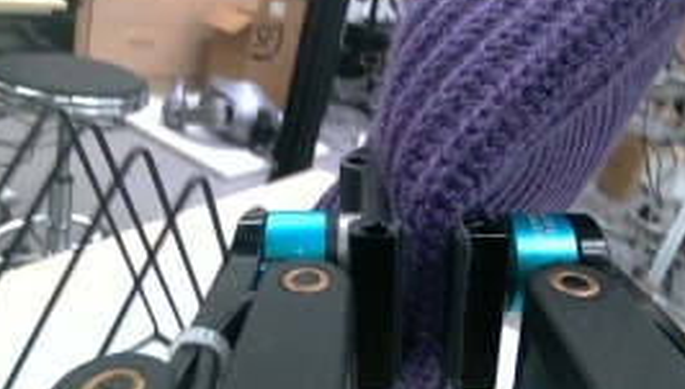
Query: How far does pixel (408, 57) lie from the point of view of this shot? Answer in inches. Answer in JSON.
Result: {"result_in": 3.6}
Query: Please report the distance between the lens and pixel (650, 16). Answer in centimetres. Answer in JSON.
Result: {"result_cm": 7.8}
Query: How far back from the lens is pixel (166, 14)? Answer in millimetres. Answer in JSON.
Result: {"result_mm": 2847}
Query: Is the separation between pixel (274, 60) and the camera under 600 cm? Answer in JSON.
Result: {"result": true}
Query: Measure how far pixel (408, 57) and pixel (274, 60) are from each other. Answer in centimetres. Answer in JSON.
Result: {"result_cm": 315.0}
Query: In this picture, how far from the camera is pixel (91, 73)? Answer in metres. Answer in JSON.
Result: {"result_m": 1.164}
